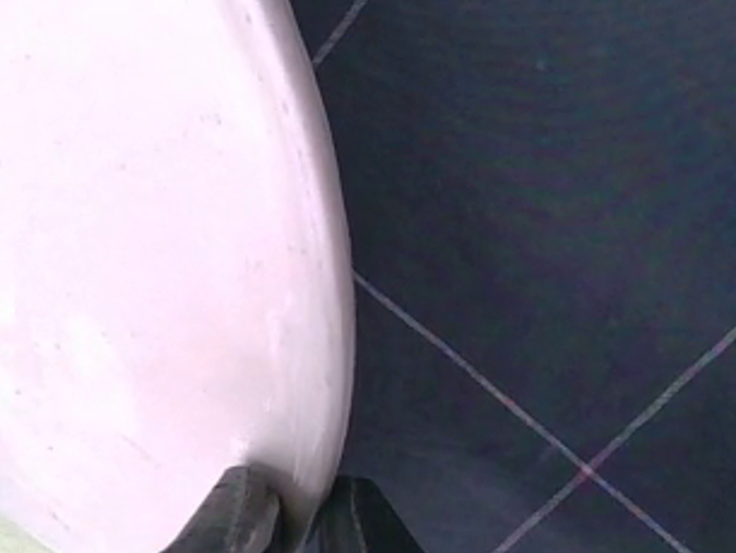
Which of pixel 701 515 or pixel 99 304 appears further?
pixel 701 515

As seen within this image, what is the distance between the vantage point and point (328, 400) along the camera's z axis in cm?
12.7

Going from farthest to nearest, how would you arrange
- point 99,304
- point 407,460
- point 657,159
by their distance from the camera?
point 407,460 > point 657,159 > point 99,304

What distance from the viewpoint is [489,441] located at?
0.604 feet

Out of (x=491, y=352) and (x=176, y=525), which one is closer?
(x=176, y=525)

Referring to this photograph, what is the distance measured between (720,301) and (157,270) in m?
0.098

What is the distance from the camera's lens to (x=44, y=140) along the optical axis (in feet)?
0.446

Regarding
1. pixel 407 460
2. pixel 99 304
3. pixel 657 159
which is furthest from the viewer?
pixel 407 460

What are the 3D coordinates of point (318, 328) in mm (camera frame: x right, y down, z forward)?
(-7, 7, 126)

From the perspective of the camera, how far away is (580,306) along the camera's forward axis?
0.175 m

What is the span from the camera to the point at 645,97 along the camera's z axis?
0.165m

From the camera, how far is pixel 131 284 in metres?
0.141

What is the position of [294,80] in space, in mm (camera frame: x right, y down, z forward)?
(-9, -24, 119)

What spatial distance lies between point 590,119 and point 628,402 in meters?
0.052

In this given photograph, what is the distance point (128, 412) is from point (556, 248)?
0.081 metres

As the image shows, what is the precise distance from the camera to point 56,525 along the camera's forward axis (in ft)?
0.562

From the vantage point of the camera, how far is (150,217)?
0.440ft

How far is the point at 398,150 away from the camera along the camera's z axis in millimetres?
176

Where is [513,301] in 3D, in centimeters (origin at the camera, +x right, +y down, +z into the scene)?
(2.7, 0.5, 17.7)

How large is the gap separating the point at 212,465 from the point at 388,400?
4.9cm

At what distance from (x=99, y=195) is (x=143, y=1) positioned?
0.029m

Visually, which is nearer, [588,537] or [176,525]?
[176,525]

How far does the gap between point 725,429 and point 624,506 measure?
0.94 inches
